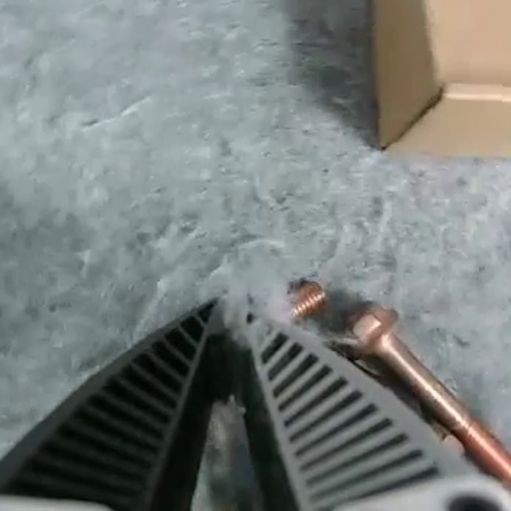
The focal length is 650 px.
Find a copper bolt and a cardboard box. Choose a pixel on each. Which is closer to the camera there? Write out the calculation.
Copper bolt: at (375, 324), depth ≈ 19.6 cm
Cardboard box: at (475, 55), depth ≈ 23.8 cm
Depths: 19.6 < 23.8
Answer: copper bolt
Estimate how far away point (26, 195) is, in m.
0.201
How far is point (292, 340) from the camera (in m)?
0.113
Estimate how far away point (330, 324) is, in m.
0.206
